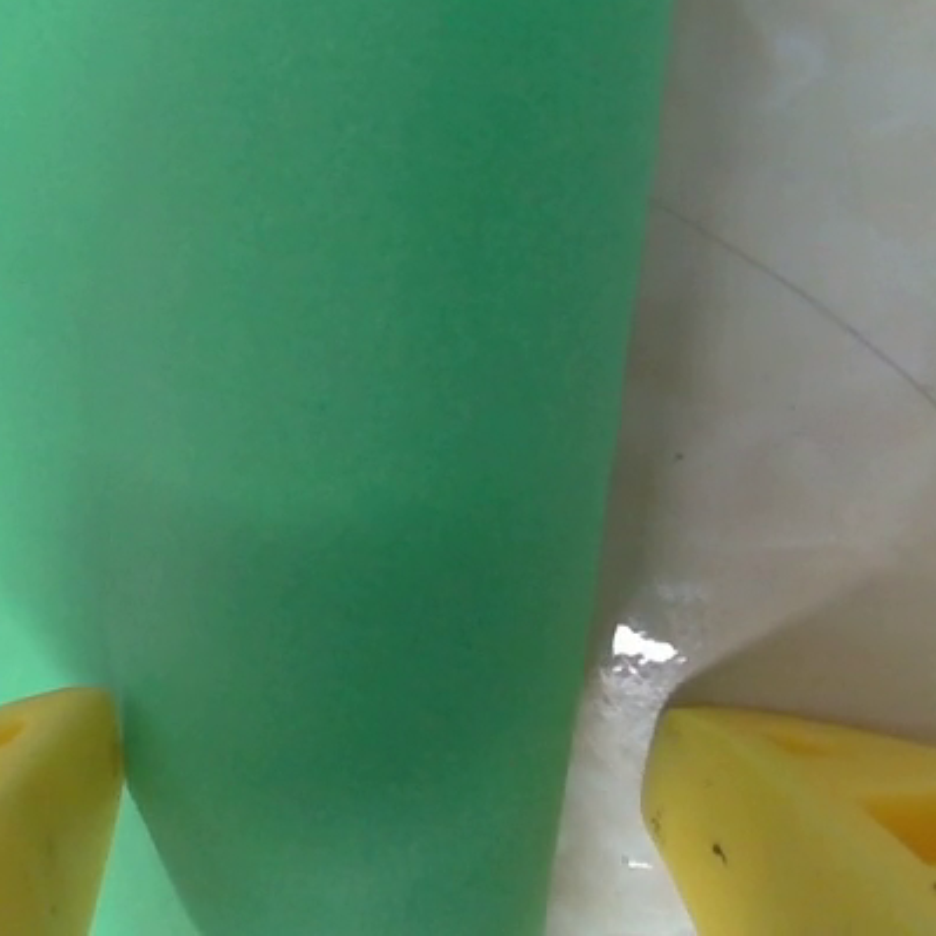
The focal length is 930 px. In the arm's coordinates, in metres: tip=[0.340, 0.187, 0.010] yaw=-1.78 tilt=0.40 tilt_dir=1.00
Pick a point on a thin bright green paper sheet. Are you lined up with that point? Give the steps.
Thin bright green paper sheet: at (263, 104)
Spot straight below the gripper: (403, 731)
Offset right in the picture ~ -0.005 m
Offset up in the picture ~ 0.061 m
Picture right, in the arm's axes = (cos(yaw), sin(yaw)) = (cos(-1.78), sin(-1.78)) = (-0.208, -0.978)
Picture up, in the arm's axes = (-sin(yaw), cos(yaw)) = (0.978, -0.208)
Move = offset right * picture right + offset up * picture up = -0.005 * (-0.208, -0.978) + 0.061 * (0.978, -0.208) = (0.061, -0.008) m
New position = tip + move = (0.340, 0.187) + (0.061, -0.008) = (0.401, 0.179) m
Distance to move = sqrt(0.061**2 + (-0.008)**2) = 0.062 m
Lined up (within 0.02 m)? 0.062 >= 0.02, so no
